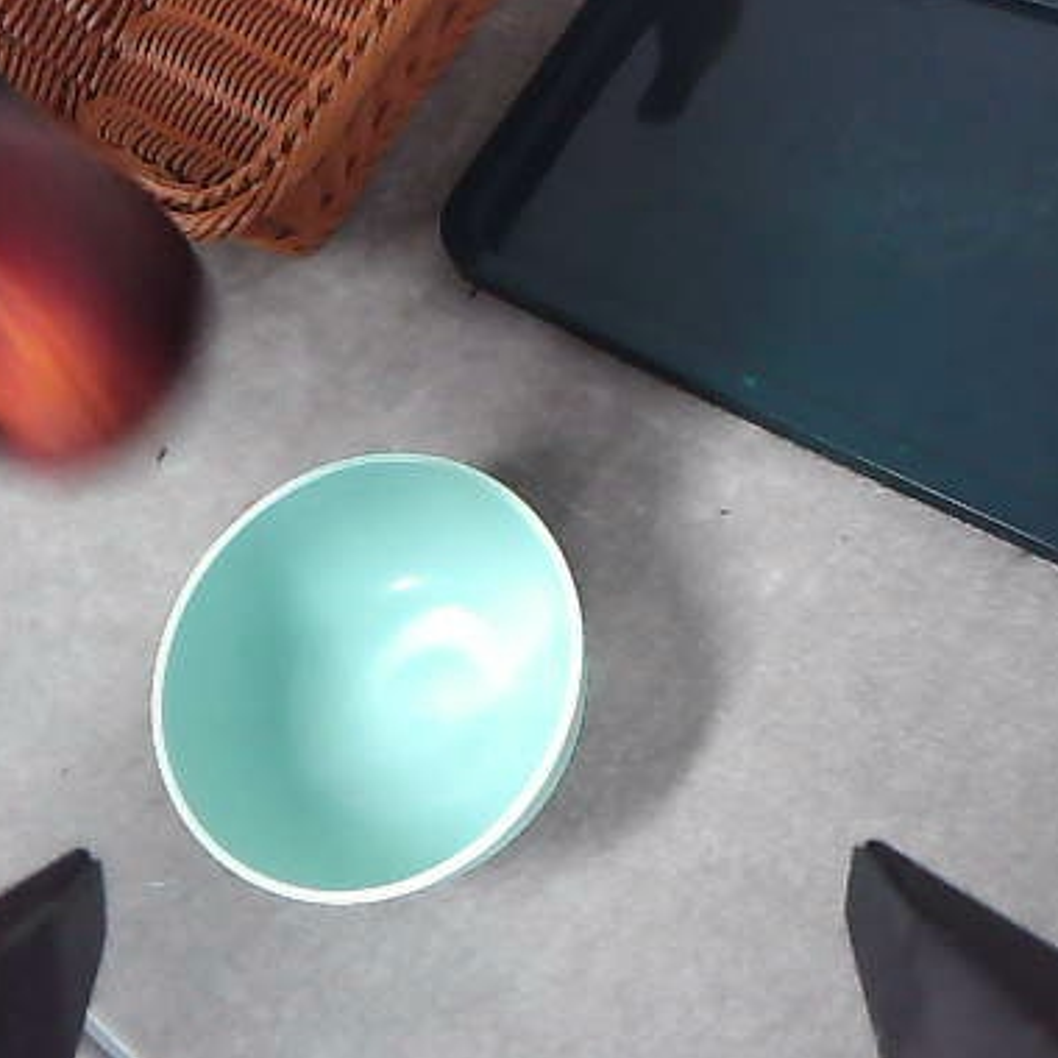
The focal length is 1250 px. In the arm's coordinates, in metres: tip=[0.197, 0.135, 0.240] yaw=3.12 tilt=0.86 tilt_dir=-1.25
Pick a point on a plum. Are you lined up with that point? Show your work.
Plum: at (29, 316)
Spot straight below the gripper: (789, 1056)
Offset right in the image: about -0.056 m
Offset up in the image: about 0.071 m
Image right, in the arm's axes = (cos(yaw), sin(yaw)) = (cos(3.12), sin(3.12)) = (-1.000, 0.022)
Image up, in the arm's axes = (-sin(yaw), cos(yaw)) = (-0.022, -1.000)
Move = offset right * image right + offset up * image up = -0.056 * (-1.000, 0.022) + 0.071 * (-0.022, -1.000) = (0.054, -0.072) m
Goal = tip + move = (0.197, 0.135) + (0.054, -0.072) = (0.251, 0.063) m
Distance to move = sqrt(0.054^2 + (-0.072)^2) = 0.090 m
Lined up (within 0.02 m)? 0.090 >= 0.02, so no
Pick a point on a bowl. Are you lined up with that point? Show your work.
Bowl: at (371, 680)
Spot straight below the gripper: (789, 1056)
Offset right in the image: about -0.112 m
Offset up in the image: about 0.107 m
Image right, in the arm's axes = (cos(yaw), sin(yaw)) = (cos(3.12), sin(3.12)) = (-1.000, 0.022)
Image up, in the arm's axes = (-sin(yaw), cos(yaw)) = (-0.022, -1.000)
Move = offset right * image right + offset up * image up = -0.112 * (-1.000, 0.022) + 0.107 * (-0.022, -1.000) = (0.110, -0.109) m
Goal = tip + move = (0.197, 0.135) + (0.110, -0.109) = (0.307, 0.026) m
Distance to move = sqrt(0.110^2 + (-0.109)^2) = 0.155 m
Lined up (within 0.02 m)? 0.155 >= 0.02, so no
